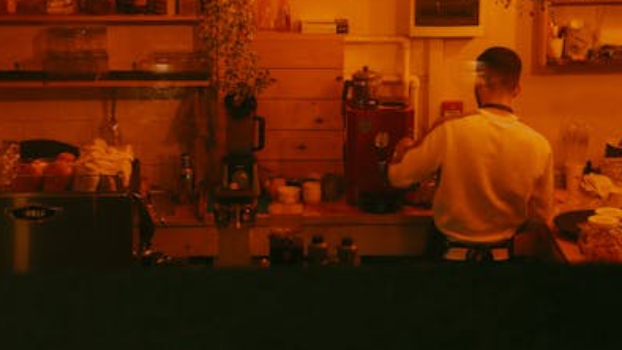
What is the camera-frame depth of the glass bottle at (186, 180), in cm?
582.4
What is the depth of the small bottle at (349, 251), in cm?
371.9
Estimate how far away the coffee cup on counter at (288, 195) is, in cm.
568.8
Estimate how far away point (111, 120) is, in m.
6.06
